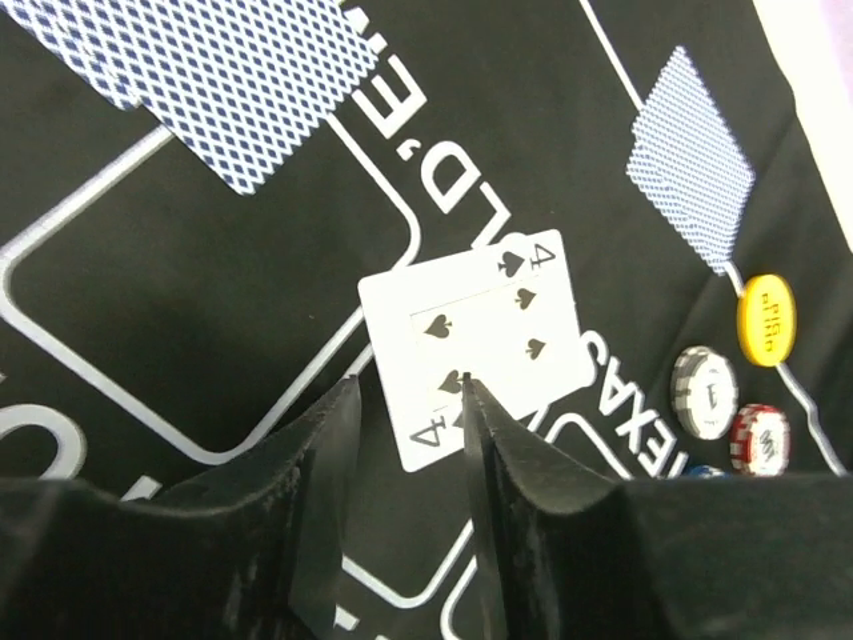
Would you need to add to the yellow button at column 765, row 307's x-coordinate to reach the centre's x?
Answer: no
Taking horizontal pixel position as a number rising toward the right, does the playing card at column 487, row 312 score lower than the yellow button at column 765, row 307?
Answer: yes
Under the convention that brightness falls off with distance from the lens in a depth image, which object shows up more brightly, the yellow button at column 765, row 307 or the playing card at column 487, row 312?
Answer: the playing card
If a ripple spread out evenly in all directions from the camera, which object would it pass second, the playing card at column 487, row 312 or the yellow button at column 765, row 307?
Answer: the yellow button
